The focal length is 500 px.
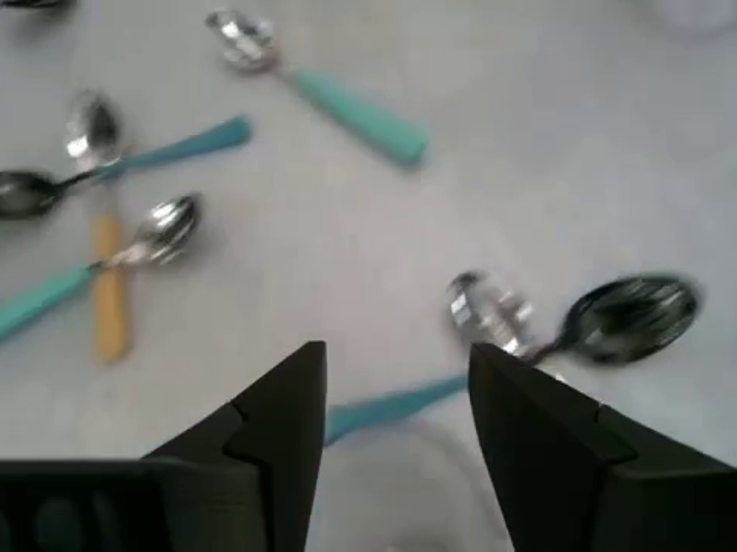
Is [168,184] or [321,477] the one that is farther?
[168,184]

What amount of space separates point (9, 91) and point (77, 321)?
0.768ft

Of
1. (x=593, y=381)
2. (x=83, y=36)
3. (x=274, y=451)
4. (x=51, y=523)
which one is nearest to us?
(x=51, y=523)

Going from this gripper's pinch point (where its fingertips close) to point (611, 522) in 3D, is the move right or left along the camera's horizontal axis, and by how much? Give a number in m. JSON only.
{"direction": "right", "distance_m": 0.023}

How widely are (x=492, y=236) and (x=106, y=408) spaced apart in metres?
0.251

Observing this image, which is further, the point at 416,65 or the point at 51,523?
the point at 416,65

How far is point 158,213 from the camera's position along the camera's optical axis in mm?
313

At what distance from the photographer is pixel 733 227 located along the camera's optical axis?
28.0 centimetres

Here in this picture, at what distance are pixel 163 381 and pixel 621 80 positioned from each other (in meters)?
0.343

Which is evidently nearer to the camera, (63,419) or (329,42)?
(63,419)

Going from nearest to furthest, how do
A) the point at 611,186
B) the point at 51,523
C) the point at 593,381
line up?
1. the point at 51,523
2. the point at 593,381
3. the point at 611,186

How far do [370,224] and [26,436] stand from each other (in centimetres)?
24.5

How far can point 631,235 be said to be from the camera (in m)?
0.287

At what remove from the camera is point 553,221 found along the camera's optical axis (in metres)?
0.296

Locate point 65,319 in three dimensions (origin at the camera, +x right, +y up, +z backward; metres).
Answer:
(-0.197, -0.028, -0.316)

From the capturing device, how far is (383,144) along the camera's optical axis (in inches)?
13.11

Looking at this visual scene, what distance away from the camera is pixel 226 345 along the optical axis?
0.295 m

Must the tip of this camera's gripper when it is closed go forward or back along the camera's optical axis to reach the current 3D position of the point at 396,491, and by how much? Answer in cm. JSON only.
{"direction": "forward", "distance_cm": 14.4}

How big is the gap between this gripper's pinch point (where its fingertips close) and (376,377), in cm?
17.1

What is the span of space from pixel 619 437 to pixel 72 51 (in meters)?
0.495

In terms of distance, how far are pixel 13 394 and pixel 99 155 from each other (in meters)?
0.174

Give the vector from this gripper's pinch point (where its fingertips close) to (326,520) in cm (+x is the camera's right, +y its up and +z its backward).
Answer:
(-2.8, -10.5, -14.3)

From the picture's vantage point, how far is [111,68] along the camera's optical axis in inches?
15.63

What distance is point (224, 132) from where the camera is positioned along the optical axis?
1.146ft

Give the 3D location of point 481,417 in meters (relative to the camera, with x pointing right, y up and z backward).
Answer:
(0.022, -0.028, -0.100)

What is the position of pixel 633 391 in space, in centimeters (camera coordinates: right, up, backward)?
(13.3, -5.8, -25.5)

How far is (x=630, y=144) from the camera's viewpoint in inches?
12.14
